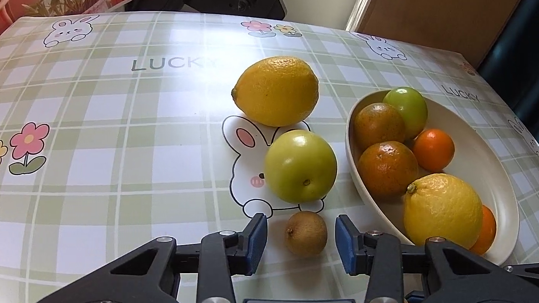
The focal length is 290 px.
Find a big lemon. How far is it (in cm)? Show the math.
Pixel: (276, 92)
Opposite edges: (245, 114), (311, 69)
Apparent size = √((311 - 245)² + (114 - 69)²) = 80 px
True size ≈ 5.8 cm
Depth = focal length · true size / apparent size = 290 · 5.8 / 80 = 21.0 cm
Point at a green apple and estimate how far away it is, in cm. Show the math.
Pixel: (300, 168)
Opposite edges: (274, 141), (326, 193)
Apparent size = √((326 - 274)² + (193 - 141)²) = 74 px
True size ≈ 4.4 cm
Depth = focal length · true size / apparent size = 290 · 4.4 / 74 = 17.2 cm
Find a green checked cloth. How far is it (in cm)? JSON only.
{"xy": [132, 161], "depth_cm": 17.1}
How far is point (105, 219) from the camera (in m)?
0.14
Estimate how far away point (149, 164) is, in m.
0.17
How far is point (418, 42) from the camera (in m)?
0.59
